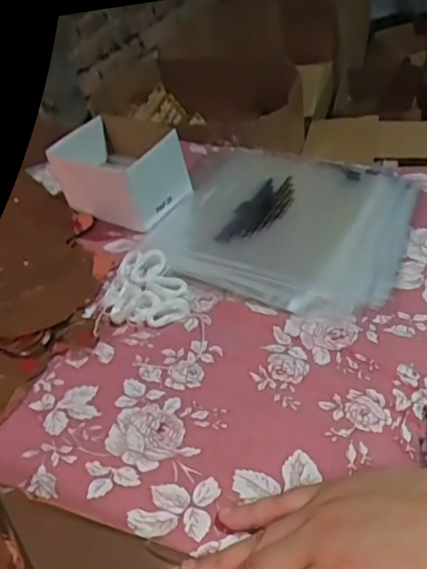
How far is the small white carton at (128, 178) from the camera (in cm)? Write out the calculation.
Edges: (51, 173), (188, 173)
True span ~ 15.6 cm
Span in the image = 188 - 51 = 137 px
Focal length ~ 560 px
Depth = focal length * true span / span in the image = 560 * 15.6 / 137 = 63.8 cm
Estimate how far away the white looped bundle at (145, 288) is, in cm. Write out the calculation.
Edges: (101, 302), (189, 302)
True span ~ 8.4 cm
Span in the image = 189 - 101 = 88 px
Depth = focal length * true span / span in the image = 560 * 8.4 / 88 = 53.5 cm
